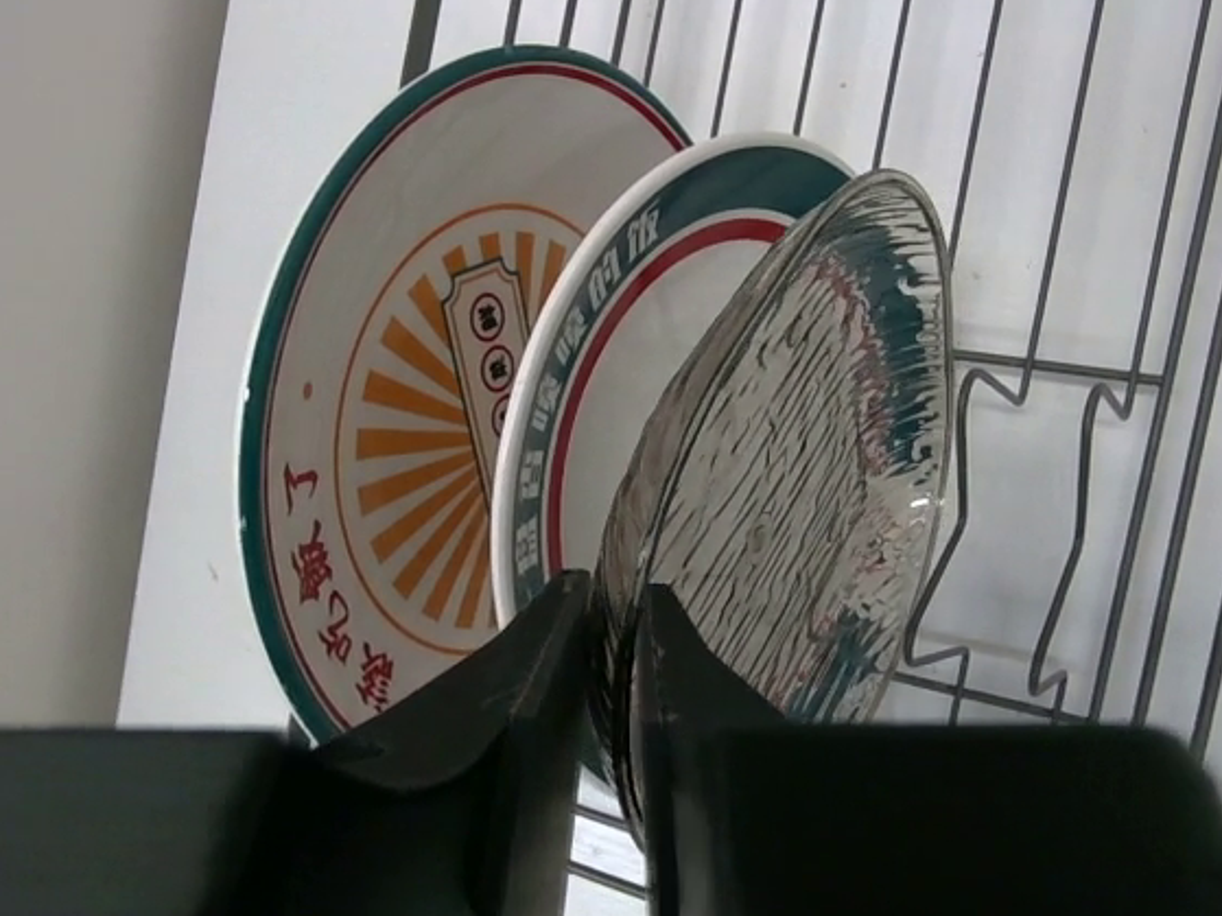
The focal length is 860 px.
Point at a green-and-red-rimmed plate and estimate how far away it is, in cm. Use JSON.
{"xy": [613, 337], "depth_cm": 19.6}
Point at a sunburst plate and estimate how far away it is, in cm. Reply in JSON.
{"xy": [394, 425], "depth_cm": 20.3}
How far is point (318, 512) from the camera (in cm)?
18.4
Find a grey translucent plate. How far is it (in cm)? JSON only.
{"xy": [799, 468], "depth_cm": 18.0}
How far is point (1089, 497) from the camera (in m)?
0.289
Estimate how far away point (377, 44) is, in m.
0.392
